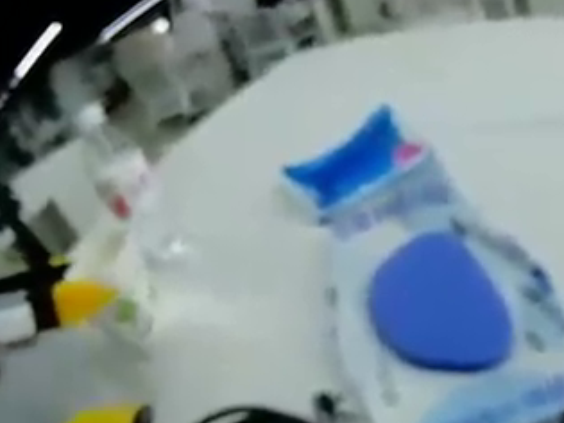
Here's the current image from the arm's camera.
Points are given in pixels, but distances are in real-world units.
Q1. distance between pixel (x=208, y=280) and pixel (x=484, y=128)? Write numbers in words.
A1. Thirty-two centimetres

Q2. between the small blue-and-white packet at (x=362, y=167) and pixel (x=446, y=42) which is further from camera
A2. Pixel (x=446, y=42)

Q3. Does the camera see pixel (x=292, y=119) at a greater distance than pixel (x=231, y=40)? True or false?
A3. False

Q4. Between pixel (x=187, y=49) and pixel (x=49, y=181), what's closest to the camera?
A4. Pixel (x=49, y=181)

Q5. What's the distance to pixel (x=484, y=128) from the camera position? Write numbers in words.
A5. Thirty-five centimetres

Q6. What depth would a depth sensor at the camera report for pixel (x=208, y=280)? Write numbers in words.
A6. Thirty-three centimetres

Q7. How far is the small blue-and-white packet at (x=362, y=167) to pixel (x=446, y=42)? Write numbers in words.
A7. Fifty-one centimetres

